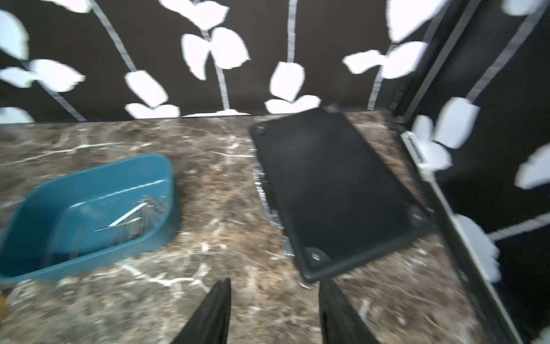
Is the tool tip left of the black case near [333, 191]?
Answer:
yes
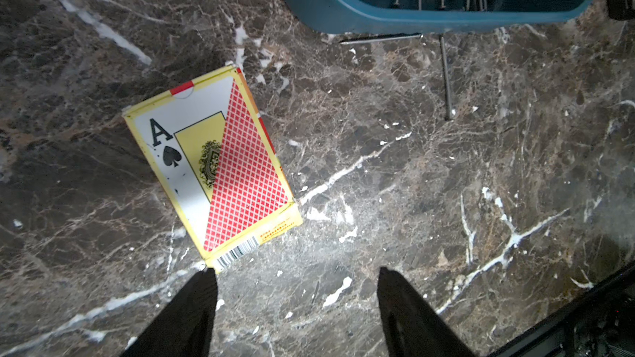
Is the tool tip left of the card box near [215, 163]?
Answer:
no
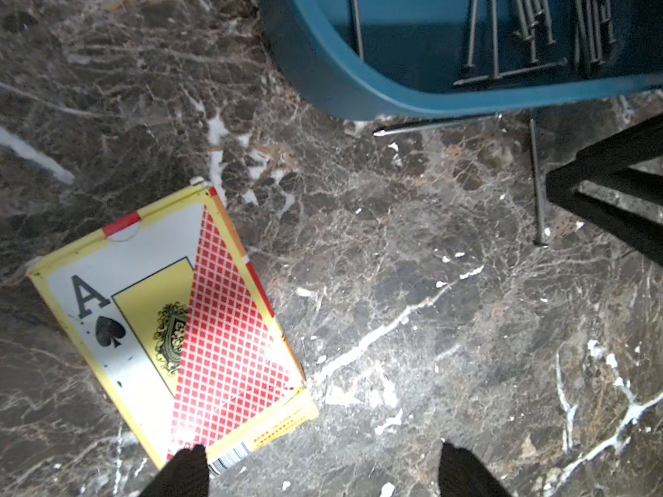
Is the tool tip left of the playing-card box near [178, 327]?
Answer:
no
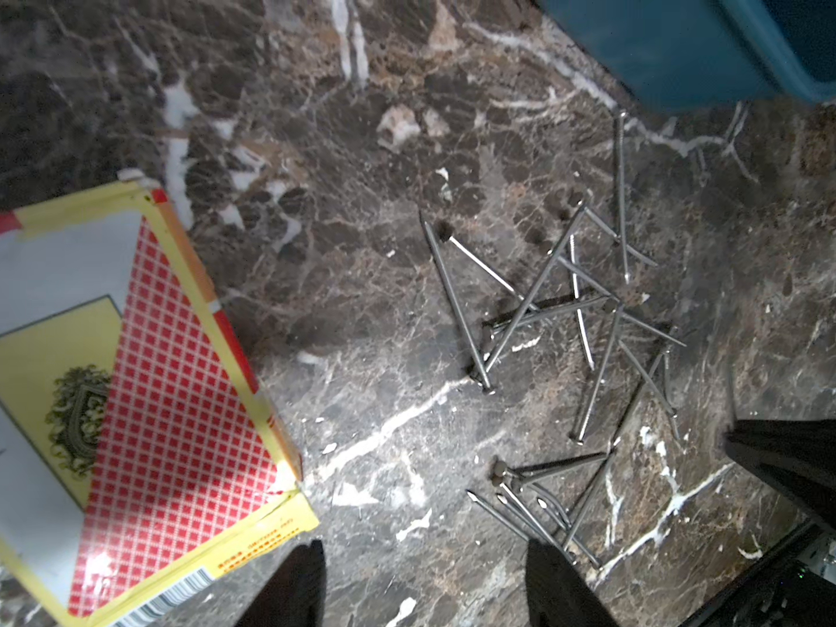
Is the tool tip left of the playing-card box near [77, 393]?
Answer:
no
